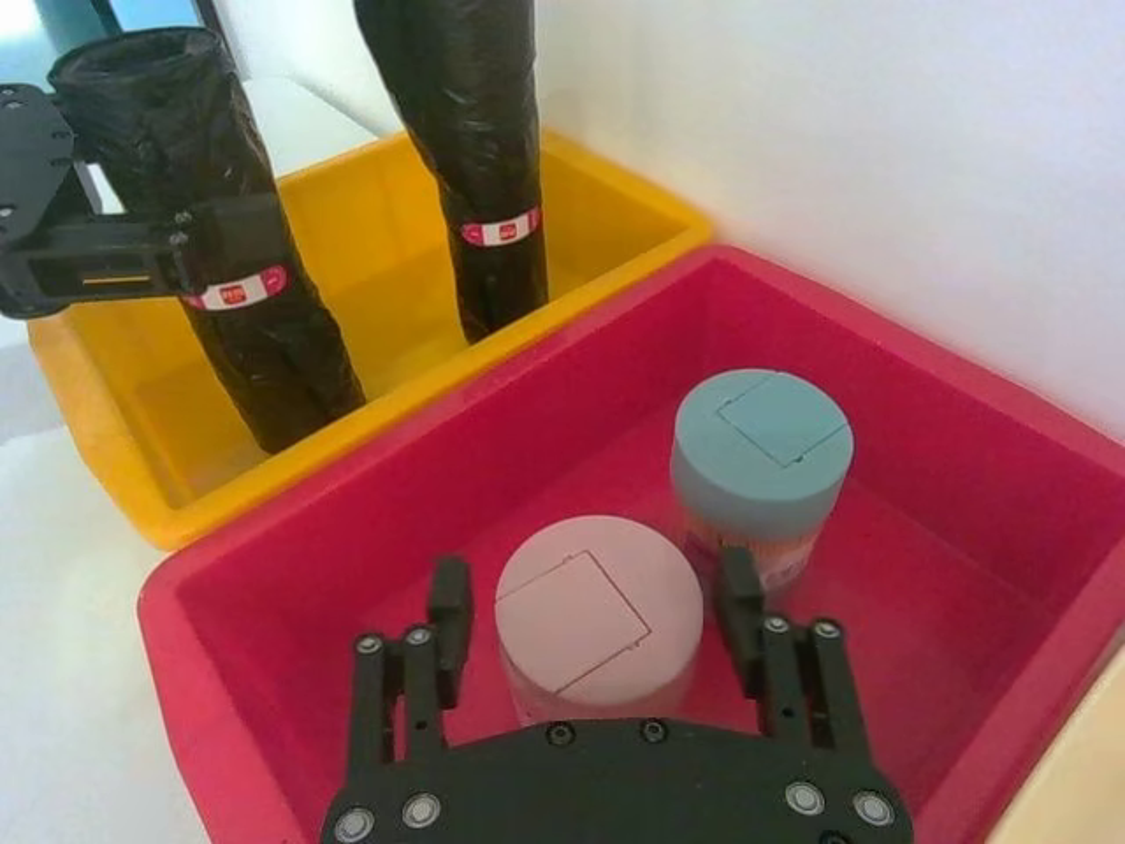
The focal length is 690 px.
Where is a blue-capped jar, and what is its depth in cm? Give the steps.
Location: (758, 449)
Edges: (675, 444), (833, 503)
Size in pixels = sqrt((833 - 675)^2 + (503 - 444)^2) = 169 px
Actual size ≈ 4.5 cm
Depth = focal length * actual size / size in pixels = 690 * 4.5 / 169 = 18.4 cm
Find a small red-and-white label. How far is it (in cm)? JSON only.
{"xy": [238, 287], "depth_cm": 23.5}
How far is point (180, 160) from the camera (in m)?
0.199
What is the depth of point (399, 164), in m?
0.366
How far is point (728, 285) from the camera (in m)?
0.281
